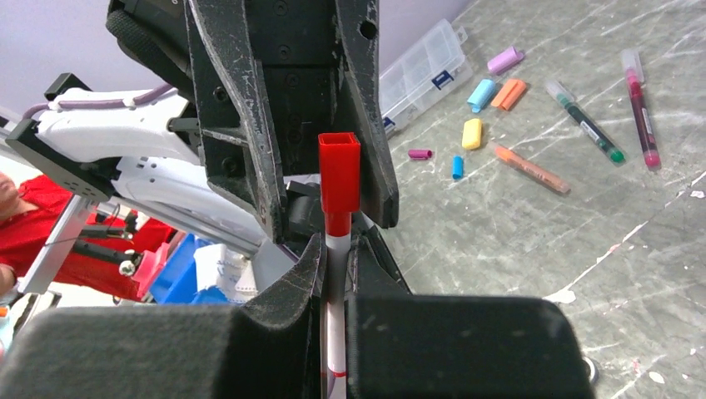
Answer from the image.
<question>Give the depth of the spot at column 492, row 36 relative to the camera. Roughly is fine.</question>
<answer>559 millimeters</answer>
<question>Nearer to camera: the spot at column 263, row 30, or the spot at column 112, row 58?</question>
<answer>the spot at column 263, row 30</answer>
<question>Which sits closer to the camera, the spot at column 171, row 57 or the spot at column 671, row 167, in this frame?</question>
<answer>the spot at column 171, row 57</answer>
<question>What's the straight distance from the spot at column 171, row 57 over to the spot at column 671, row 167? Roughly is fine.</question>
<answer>388 millimeters</answer>
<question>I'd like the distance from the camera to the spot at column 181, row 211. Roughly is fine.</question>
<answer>699 millimeters</answer>
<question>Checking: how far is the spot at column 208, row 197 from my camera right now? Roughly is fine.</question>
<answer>439 millimeters</answer>
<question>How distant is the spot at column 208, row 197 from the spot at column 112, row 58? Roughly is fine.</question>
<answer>376 millimeters</answer>
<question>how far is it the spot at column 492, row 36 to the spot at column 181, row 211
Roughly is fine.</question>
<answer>633 millimeters</answer>
